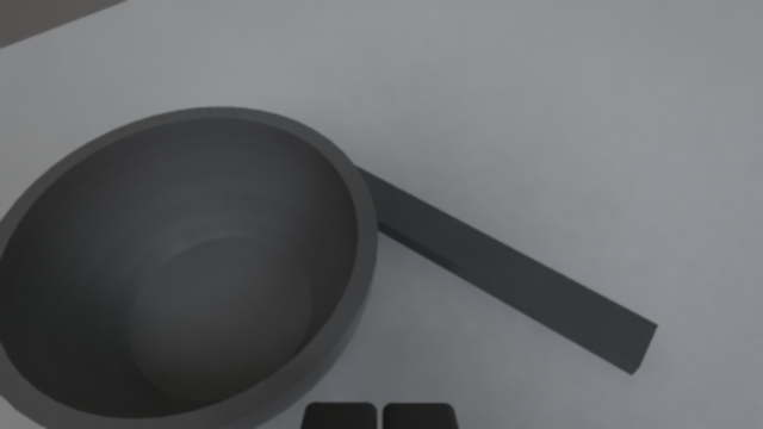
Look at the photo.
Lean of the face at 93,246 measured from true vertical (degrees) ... 26 degrees
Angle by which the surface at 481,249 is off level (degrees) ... 0 degrees
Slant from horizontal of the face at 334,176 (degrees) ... 84 degrees
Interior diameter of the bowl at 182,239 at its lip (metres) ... 0.08 m
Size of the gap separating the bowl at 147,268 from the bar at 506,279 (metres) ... 0.02 m
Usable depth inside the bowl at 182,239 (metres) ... 0.03 m
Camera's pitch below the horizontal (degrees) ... 53 degrees
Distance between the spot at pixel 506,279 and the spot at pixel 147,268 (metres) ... 0.10 m
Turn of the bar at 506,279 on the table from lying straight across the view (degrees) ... 35 degrees
